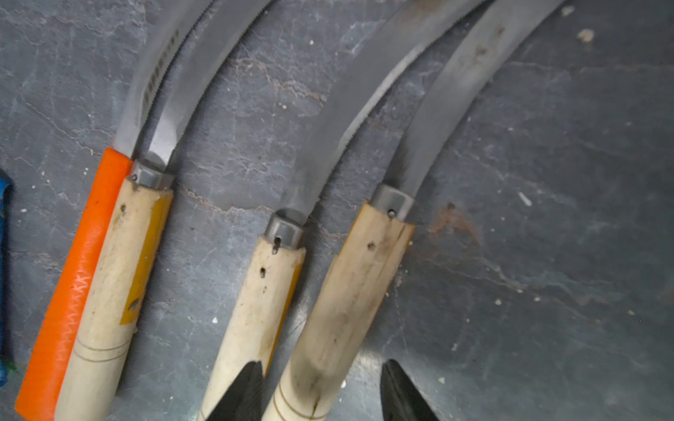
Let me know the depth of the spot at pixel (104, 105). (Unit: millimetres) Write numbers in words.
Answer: one hundred thirty-seven millimetres
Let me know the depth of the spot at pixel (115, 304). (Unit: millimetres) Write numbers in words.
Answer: one hundred twenty millimetres
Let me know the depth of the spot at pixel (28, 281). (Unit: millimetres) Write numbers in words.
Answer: one hundred fifty-six millimetres
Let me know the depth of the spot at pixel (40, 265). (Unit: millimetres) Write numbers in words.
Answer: one hundred fifty-three millimetres
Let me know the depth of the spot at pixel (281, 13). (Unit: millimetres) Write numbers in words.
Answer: one hundred sixteen millimetres
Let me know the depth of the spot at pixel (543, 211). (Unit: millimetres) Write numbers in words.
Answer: one hundred one millimetres
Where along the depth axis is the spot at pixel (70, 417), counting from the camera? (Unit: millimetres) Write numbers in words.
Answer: one hundred twenty-three millimetres
